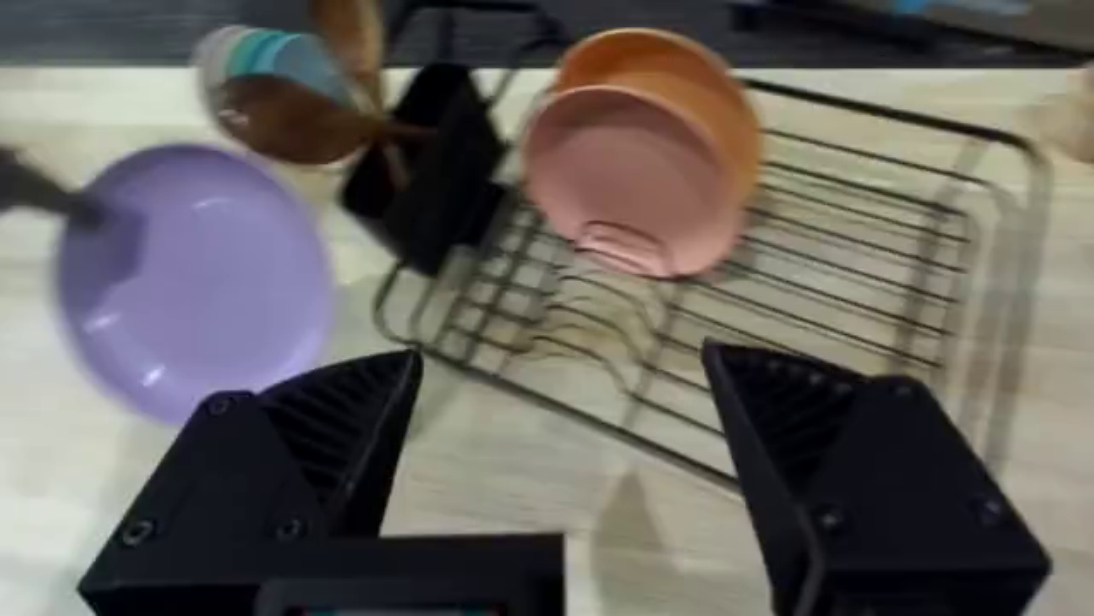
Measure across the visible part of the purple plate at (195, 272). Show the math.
Real span ≈ 16.6 cm
Edges: (63, 327), (310, 222)
Span in pixels = √((310 - 63)² + (327 - 222)²) = 268 px
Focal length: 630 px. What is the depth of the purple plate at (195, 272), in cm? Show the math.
Distance = focal length · real span / span in pixels = 630 · 16.6 / 268 = 39.0 cm
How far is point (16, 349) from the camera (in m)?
0.627
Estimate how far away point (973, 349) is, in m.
0.466
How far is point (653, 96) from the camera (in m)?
0.411
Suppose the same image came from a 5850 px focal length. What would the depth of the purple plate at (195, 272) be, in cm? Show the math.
Distance = focal length · real span / span in pixels = 5850 · 16.6 / 268 = 362.4 cm
